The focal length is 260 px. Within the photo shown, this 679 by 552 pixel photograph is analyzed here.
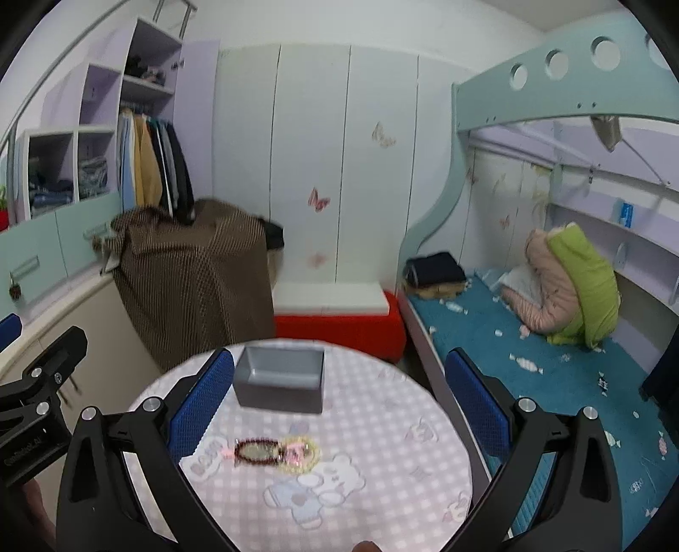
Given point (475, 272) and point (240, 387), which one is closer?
point (240, 387)

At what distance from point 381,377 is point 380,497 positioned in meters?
0.241

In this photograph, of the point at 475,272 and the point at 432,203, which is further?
the point at 475,272

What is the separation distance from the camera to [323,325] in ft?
4.292

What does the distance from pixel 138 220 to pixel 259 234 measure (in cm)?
55.3

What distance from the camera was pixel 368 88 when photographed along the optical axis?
1.164 meters

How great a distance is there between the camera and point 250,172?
1325mm

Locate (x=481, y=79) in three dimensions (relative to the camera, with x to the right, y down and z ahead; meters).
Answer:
(0.684, -0.944, 0.847)

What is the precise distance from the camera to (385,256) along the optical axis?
5.095 feet

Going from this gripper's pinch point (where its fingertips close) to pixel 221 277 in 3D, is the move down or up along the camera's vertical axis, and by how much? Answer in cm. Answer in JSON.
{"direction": "up", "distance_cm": 3.4}

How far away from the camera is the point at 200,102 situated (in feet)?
3.496

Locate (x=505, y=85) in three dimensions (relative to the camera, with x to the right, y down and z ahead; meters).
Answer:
(0.692, -0.796, 0.699)

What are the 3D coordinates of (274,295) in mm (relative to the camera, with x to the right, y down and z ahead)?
(-358, 103, 1428)

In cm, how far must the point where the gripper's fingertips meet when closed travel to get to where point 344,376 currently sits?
37.2

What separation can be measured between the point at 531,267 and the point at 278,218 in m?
1.460

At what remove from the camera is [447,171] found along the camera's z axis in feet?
4.443

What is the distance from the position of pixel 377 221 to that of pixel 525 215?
107.0 centimetres

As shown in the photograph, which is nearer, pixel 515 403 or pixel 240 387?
pixel 515 403

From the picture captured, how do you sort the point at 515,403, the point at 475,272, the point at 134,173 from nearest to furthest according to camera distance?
the point at 515,403, the point at 134,173, the point at 475,272

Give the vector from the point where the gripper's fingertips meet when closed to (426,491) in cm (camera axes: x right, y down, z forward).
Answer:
(11.5, 24.8, 11.7)

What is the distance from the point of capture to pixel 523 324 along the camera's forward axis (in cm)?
108.6

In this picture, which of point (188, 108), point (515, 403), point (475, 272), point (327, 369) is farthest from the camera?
point (475, 272)

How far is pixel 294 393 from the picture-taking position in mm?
361

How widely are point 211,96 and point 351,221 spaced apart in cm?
110.6

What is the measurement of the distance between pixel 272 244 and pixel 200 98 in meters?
0.963

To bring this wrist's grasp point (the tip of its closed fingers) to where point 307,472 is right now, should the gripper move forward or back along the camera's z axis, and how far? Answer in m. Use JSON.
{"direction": "forward", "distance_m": 0.154}

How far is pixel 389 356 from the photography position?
1418 mm
